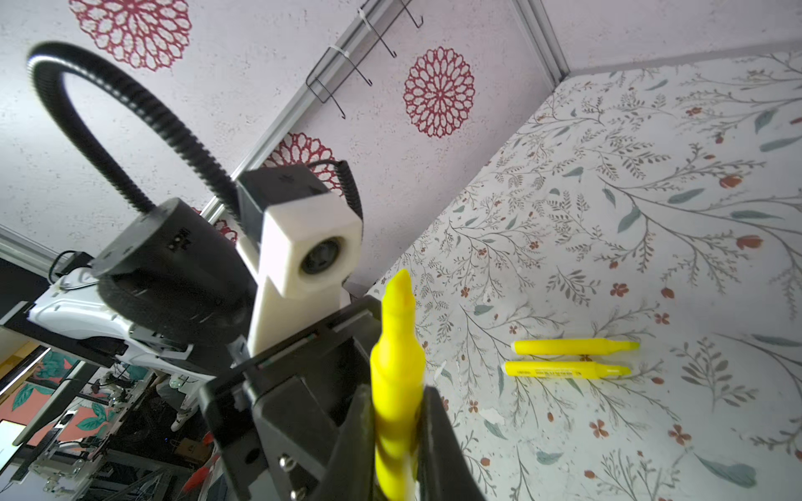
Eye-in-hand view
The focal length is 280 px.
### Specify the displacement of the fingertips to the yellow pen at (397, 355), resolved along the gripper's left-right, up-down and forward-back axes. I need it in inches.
It's 0.0 inches left, 1.2 inches up and 0.3 inches back.

